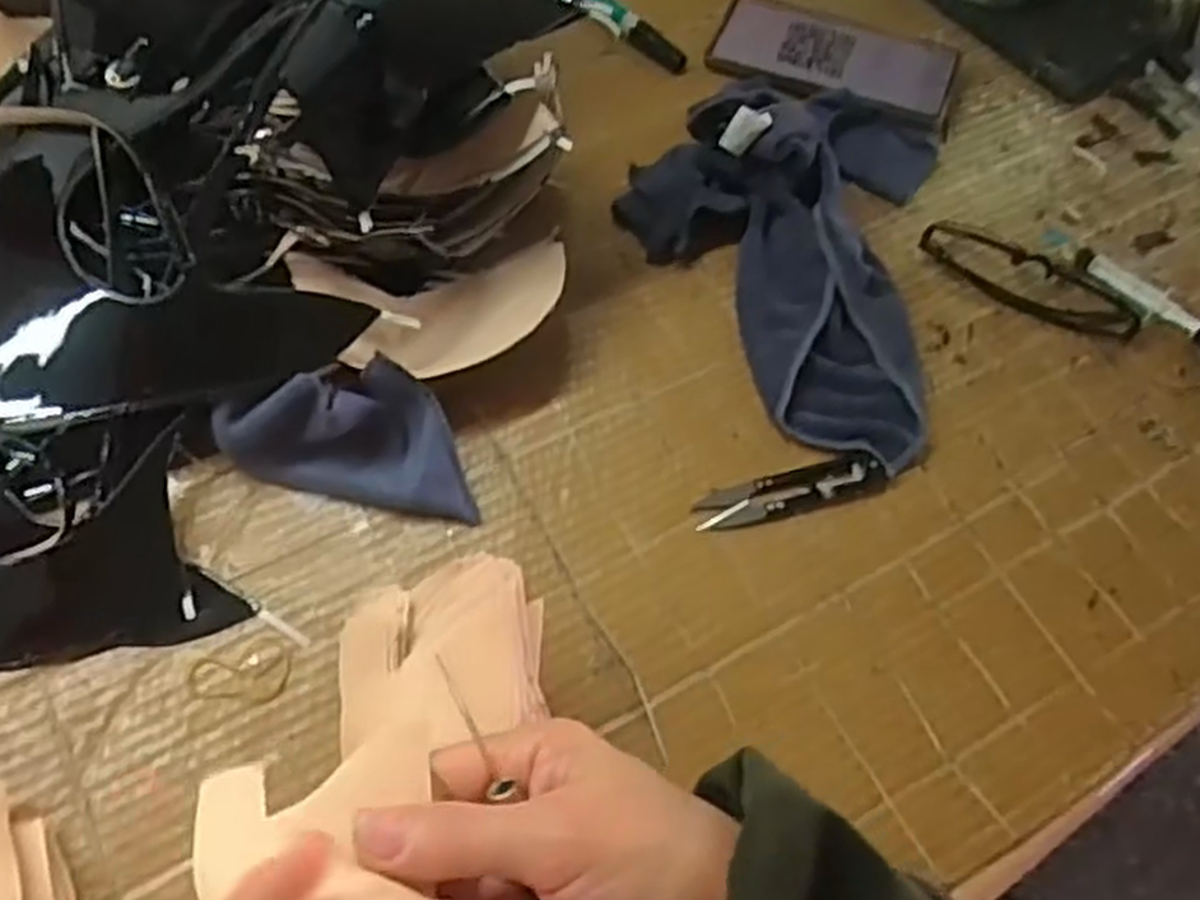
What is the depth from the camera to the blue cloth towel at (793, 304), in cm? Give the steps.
Opposite edges: (824, 94), (824, 451)
Actual size parallel to the image plane ≈ 20.9 cm
Size in pixels = 451 - 94 = 357 px
Focal length ≈ 1000 px
Distance = focal length * actual size / size in pixels = 1000 * 20.9 / 357 = 58.5 cm
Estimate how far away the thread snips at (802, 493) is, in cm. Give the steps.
Opposite edges: (695, 528), (887, 475)
Actual size parallel to the image plane ≈ 10.5 cm
Size in pixels = sqrt((887 - 695)^2 + (528 - 475)^2) = 199 px
Distance = focal length * actual size / size in pixels = 1000 * 10.5 / 199 = 52.8 cm
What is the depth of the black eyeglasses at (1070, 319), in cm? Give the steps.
Opposite edges: (921, 233), (1139, 332)
Actual size parallel to the image plane ≈ 14.4 cm
Size in pixels = sqrt((1139 - 921)^2 + (332 - 233)^2) = 239 px
Distance = focal length * actual size / size in pixels = 1000 * 14.4 / 239 = 60.3 cm
